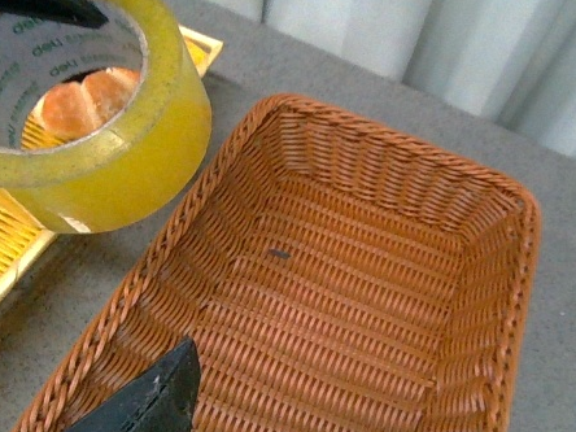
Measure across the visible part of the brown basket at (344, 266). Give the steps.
Actual span ≈ 24.1 cm
Edges: (123, 281), (507, 414)
Apparent span = √((507 − 123)² + (414 − 281)²) = 406 px
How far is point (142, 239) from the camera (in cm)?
39.1
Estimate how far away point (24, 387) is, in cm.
31.6
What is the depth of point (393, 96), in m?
0.56
